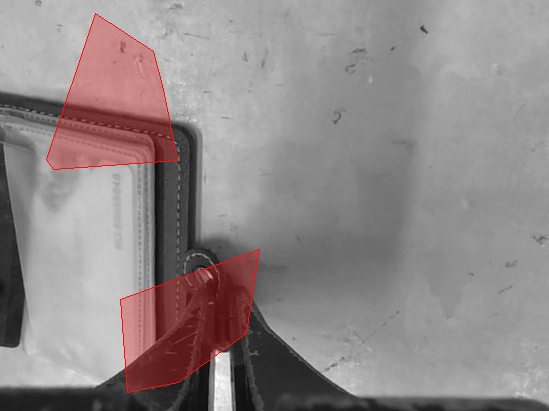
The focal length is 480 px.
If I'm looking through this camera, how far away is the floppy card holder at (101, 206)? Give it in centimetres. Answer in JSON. {"answer_cm": 13.9}
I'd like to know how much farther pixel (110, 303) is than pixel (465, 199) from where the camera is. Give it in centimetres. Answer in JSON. {"answer_cm": 3.6}
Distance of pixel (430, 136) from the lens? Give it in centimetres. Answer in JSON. {"answer_cm": 11.4}
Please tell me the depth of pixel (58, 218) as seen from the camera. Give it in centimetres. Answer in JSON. {"answer_cm": 14.6}
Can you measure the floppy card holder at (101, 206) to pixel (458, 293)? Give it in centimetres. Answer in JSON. {"answer_cm": 10.2}
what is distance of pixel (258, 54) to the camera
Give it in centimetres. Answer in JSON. {"answer_cm": 11.8}
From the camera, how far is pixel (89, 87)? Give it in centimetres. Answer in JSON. {"answer_cm": 13.6}
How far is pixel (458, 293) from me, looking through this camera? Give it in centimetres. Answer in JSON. {"answer_cm": 12.6}
